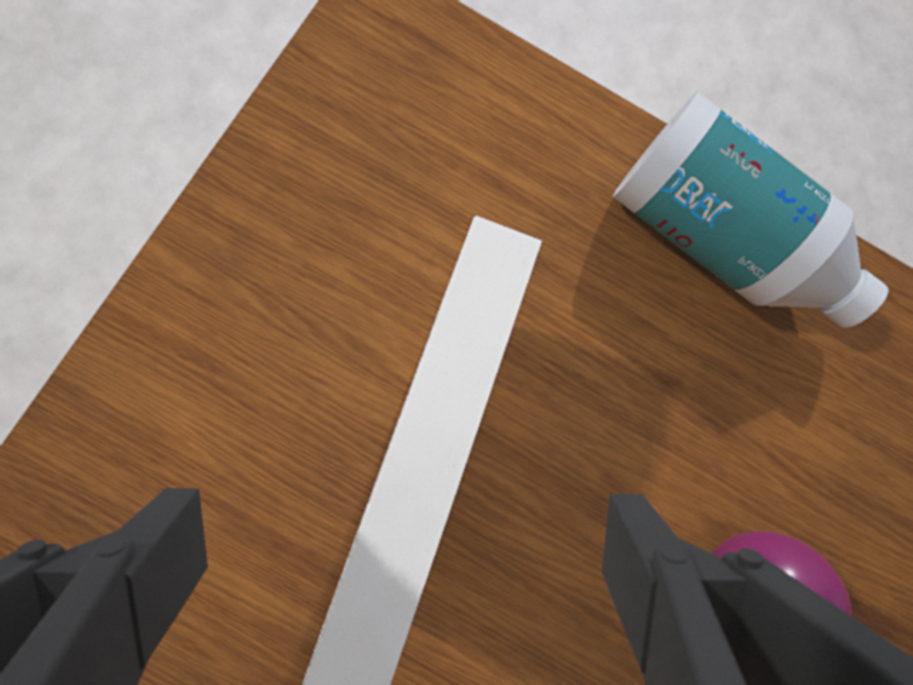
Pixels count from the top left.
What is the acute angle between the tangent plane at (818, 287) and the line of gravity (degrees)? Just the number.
32

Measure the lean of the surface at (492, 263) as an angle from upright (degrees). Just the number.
90

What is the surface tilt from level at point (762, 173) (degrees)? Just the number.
2

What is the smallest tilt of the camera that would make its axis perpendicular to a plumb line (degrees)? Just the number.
79

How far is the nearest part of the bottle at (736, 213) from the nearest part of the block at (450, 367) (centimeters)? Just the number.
9.5

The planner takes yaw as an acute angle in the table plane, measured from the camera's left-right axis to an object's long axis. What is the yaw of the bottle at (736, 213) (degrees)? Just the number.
37

